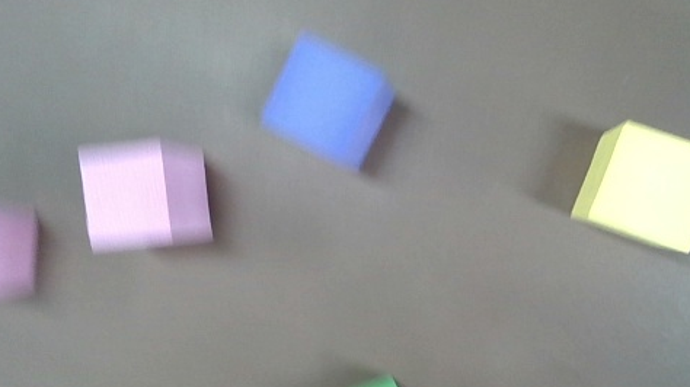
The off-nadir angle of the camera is 12°.
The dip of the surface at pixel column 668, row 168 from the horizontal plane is 1°.
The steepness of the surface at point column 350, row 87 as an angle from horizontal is 5°.
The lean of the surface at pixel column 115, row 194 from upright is 90°.
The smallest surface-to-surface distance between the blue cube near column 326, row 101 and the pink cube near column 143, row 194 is 0.069m.
